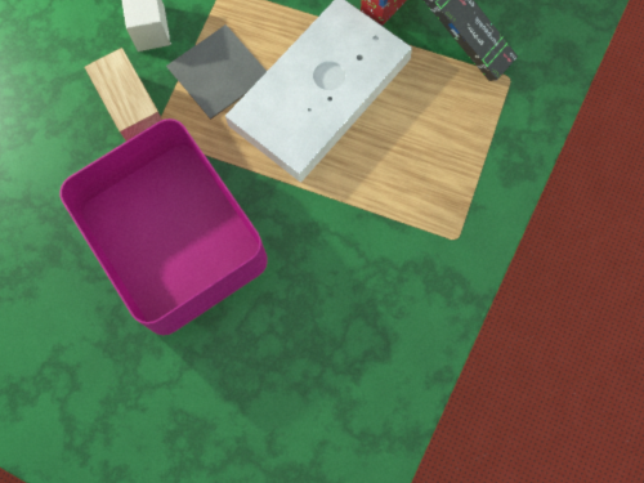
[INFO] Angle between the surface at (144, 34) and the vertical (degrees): 0
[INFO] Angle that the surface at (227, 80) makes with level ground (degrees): 0
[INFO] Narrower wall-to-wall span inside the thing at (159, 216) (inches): 6.1
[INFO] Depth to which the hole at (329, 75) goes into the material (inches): 0.3
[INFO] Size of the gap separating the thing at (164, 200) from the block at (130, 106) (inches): 0.6
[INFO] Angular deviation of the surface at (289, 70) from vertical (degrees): 90
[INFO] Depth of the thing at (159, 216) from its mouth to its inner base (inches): 2.9
